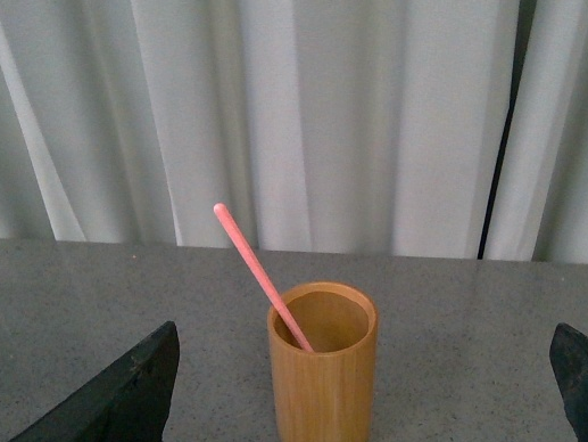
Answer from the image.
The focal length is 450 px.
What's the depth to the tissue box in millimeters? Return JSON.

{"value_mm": null}

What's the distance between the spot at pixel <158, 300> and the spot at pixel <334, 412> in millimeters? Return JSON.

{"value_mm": 311}

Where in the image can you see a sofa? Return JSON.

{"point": null}

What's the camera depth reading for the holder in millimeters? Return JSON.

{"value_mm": 299}

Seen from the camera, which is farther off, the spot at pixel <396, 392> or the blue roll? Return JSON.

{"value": null}

